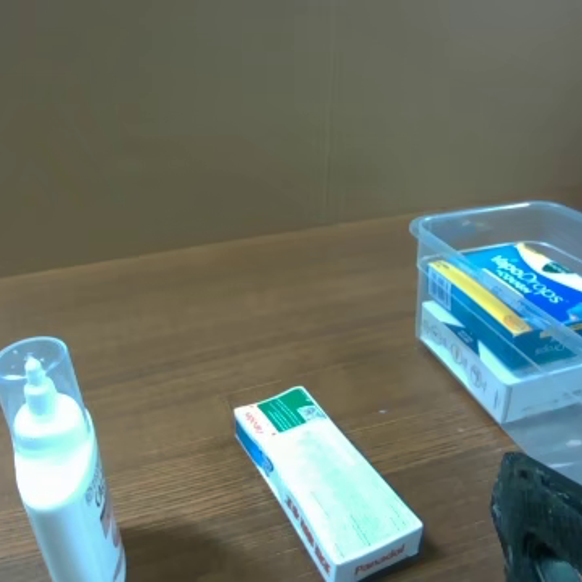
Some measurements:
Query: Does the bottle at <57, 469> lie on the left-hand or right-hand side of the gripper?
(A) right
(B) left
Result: B
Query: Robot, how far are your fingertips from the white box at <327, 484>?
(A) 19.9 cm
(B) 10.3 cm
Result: A
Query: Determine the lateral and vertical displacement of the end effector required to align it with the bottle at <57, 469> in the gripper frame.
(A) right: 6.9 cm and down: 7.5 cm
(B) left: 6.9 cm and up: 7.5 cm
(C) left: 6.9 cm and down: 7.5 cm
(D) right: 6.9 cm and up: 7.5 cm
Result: C
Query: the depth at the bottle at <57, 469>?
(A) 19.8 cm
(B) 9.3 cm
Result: A
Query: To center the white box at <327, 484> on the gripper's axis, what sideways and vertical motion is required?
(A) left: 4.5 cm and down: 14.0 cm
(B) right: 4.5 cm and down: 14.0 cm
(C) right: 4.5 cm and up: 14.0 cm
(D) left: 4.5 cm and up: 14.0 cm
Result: B
